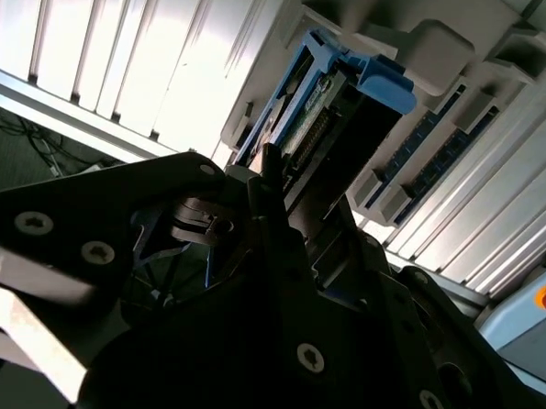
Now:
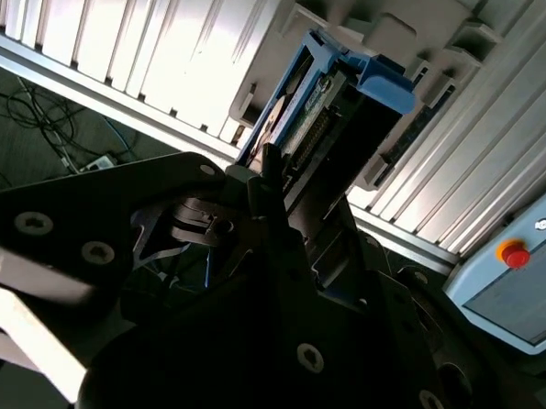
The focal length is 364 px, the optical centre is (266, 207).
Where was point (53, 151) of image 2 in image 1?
[42, 160]
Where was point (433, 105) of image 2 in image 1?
[470, 130]
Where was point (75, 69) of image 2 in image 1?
[34, 84]
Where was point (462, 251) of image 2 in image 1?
[491, 291]
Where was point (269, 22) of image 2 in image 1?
[269, 27]
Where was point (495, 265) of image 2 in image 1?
[532, 311]
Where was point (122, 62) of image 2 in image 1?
[91, 76]
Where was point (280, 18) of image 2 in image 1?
[282, 23]
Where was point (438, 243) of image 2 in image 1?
[464, 283]
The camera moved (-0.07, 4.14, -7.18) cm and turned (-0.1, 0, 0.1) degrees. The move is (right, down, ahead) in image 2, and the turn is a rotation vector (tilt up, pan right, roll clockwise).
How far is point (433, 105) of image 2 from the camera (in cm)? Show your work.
Same point in image 1: (470, 130)
Lens distortion: small
With the camera's turn undone = (470, 130) rotated by (0.1, 0, -0.1) degrees = (470, 129)
Parallax in x = 470 - 433 = 37 px
Pixels from centre = 470 - 266 = 204 px
Depth = (focal length × move right - pixels from centre × move ahead) / parallax = (364 × (-0.07) - 204 × (-7.18)) / 37 = (-25.48 - (-1464.72)) / 37 = 1439.24 / 37 = 38.9 cm
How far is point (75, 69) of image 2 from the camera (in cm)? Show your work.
Same point in image 1: (34, 84)
Lens distortion: small
With the camera's turn undone = (34, 84) rotated by (0.1, 0, -0.1) degrees = (34, 84)
Parallax in x = 34 - 75 = -41 px
Pixels from centre = 34 - 266 = -232 px
Depth = (focal length × move right - pixels from centre × move ahead) / parallax = (364 × (-0.07) - (-232) × (-7.18)) / (-41) = (-25.48 - 1665.76) / (-41) = -1691.24 / (-41) = 41.2 cm
